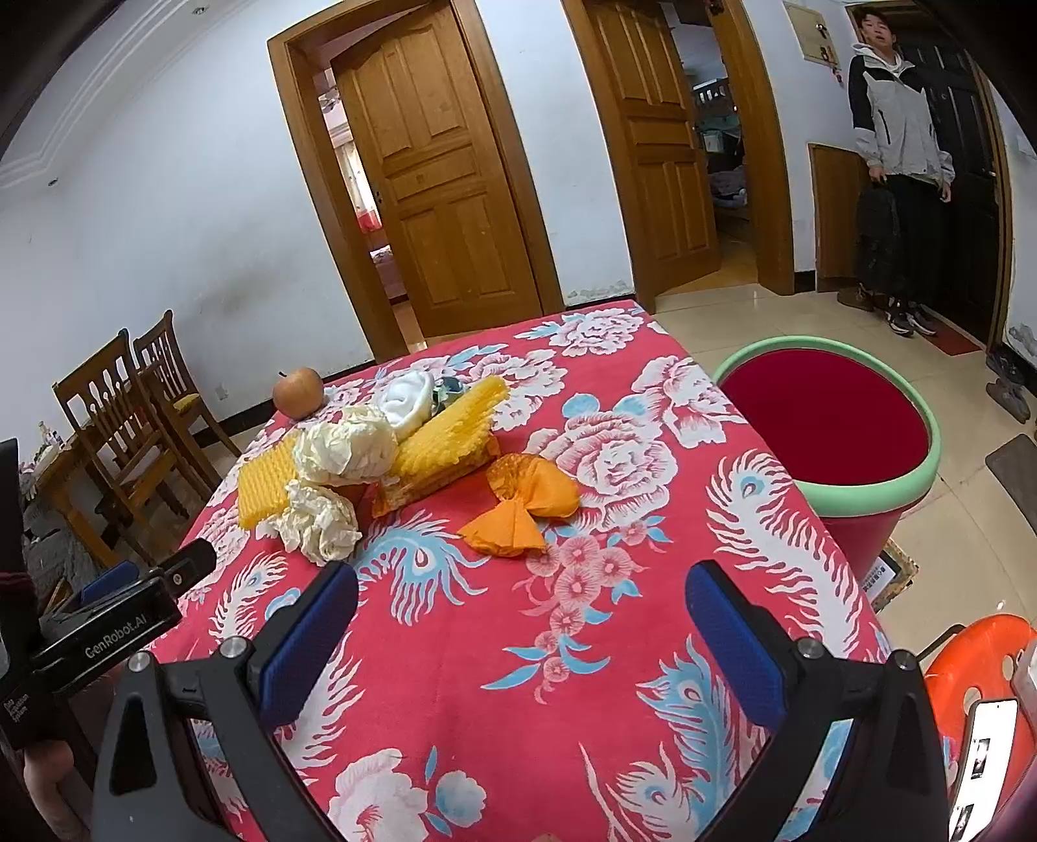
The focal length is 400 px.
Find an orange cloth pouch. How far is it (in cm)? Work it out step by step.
Pixel: (527, 484)
Endpoints: (502, 555), (545, 459)
Span in the image = √((545 - 502)² + (555 - 459)²) = 105 px
True span ≈ 6.2 cm
Depth = focal length × true span / span in the image = 400 × 6.2 / 105 = 23.6 cm
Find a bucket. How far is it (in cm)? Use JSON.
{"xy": [851, 431], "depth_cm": 34.1}
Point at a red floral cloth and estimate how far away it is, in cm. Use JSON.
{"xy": [509, 700], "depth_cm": 15.0}
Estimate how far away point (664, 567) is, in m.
0.186
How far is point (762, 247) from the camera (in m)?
1.760
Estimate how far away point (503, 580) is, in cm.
20.6
